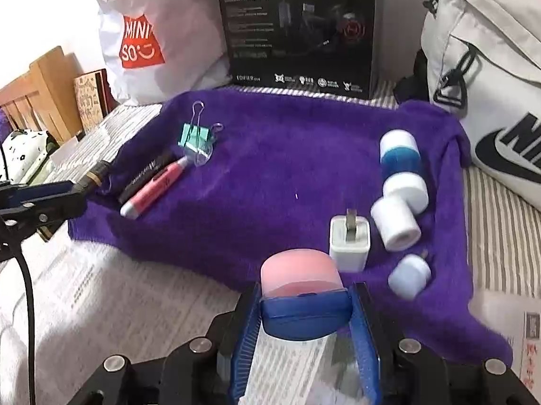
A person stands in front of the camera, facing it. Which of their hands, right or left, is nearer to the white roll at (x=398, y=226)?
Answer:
left
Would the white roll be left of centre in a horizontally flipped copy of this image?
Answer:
yes
